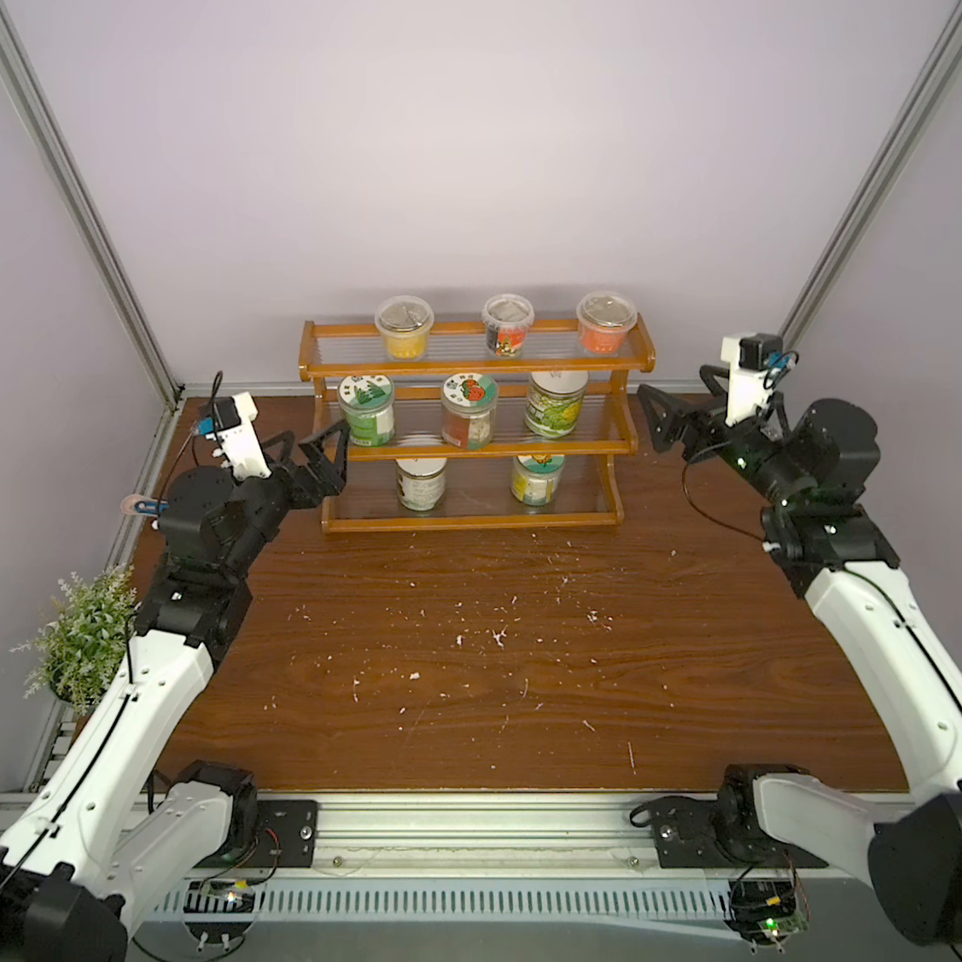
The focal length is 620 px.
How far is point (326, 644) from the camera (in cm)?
91.1
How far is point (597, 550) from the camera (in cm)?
100.9
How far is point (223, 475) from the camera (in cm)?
56.1
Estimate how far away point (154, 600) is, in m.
0.555
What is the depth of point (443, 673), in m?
0.878
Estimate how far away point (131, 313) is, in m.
1.103
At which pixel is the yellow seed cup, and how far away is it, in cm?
(404, 321), 83.7 cm
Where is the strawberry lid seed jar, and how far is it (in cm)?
(469, 399), 88.7 cm
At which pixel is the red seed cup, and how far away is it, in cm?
(507, 317), 84.1 cm
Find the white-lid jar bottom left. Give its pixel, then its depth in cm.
(421, 480), 97.7 cm
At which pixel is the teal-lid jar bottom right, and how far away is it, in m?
(535, 481), 1.000 m
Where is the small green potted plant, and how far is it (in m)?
(88, 609), 0.757 m
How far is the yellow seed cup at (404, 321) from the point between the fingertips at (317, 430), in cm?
20.8
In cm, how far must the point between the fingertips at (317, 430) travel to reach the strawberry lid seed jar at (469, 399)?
25.0
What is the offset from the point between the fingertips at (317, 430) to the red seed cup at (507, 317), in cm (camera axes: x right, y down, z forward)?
23.8, -15.7, 10.9
